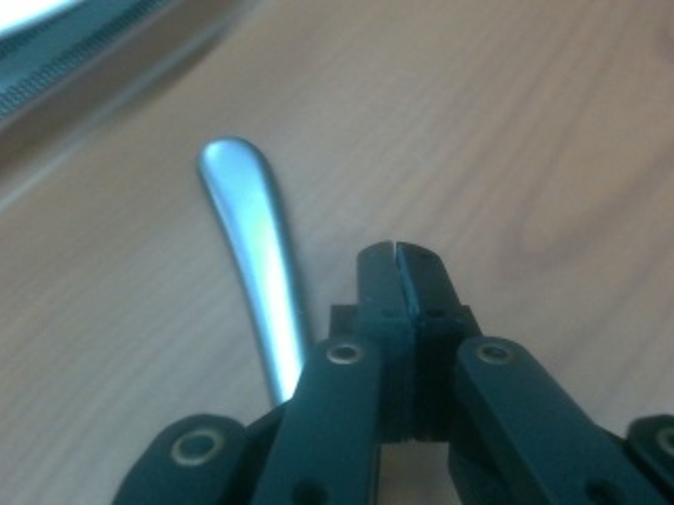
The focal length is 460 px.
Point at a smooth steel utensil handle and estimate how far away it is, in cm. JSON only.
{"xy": [232, 167], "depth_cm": 12.5}
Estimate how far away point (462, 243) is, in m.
0.123
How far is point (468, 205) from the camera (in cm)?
12.7
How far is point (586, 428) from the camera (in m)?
0.056
